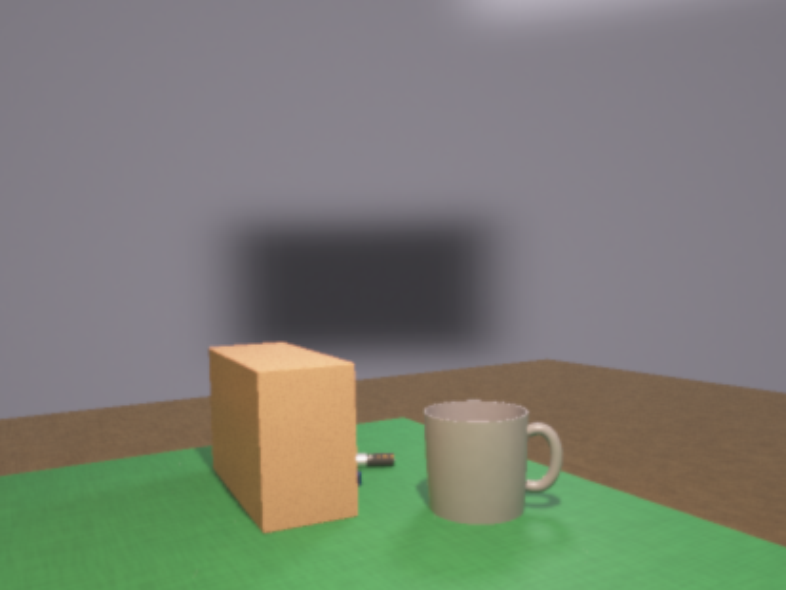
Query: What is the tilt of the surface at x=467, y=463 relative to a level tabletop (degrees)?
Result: 88 deg
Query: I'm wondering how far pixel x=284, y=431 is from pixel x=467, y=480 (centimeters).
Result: 15 cm
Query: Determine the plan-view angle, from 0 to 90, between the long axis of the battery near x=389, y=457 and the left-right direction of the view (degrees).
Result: 3 deg
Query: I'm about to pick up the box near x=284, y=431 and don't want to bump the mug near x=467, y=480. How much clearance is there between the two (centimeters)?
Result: 6 cm
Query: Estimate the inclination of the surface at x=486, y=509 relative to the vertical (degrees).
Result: 4 deg
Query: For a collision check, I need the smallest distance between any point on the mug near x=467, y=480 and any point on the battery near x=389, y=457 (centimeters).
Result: 10 cm
